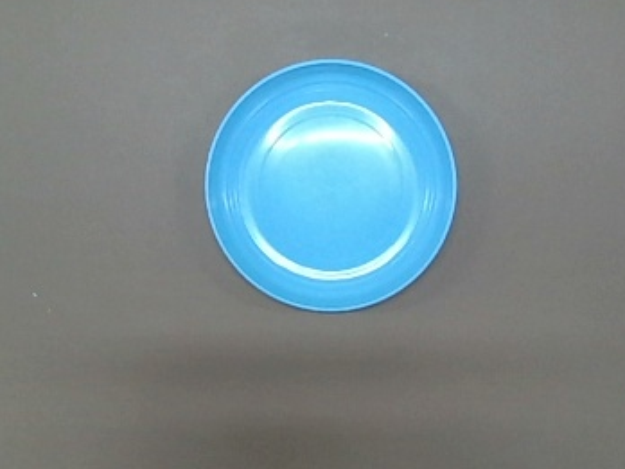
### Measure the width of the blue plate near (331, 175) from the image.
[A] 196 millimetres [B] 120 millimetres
[A] 196 millimetres

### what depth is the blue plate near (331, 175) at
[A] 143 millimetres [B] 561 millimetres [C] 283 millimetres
[B] 561 millimetres

